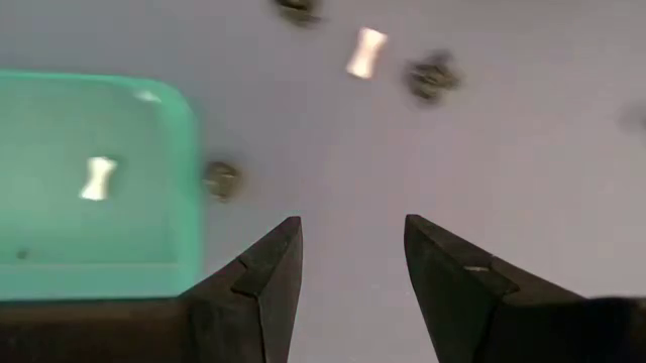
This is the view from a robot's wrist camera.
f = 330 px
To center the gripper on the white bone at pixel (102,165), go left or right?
left
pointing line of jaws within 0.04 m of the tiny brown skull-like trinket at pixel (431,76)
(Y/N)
N.
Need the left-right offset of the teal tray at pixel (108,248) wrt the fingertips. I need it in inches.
5.4 left
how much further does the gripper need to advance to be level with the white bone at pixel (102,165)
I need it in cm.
7.4
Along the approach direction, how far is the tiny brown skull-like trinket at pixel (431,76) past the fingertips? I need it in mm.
97
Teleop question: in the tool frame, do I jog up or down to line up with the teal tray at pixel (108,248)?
down
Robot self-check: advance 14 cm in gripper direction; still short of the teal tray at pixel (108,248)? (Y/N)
N.
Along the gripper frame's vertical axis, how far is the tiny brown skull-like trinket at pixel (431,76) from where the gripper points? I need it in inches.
1.8 up
